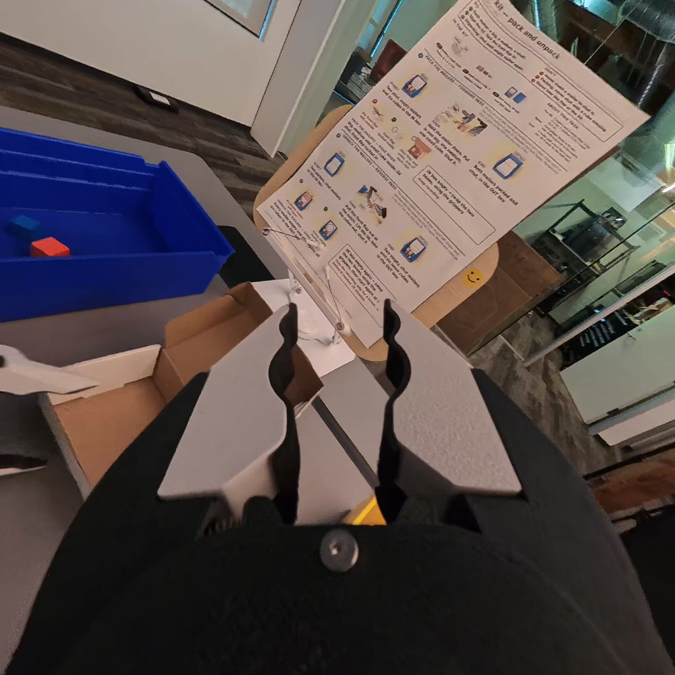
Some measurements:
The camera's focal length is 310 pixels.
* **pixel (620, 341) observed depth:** 3.70 metres
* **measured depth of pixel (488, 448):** 0.07 metres
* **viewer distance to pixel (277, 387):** 0.10 metres
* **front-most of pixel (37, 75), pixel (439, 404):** pixel (439, 404)
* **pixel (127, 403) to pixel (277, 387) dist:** 0.34 metres
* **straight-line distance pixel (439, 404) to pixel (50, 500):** 0.36 metres
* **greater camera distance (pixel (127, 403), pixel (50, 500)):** pixel (127, 403)
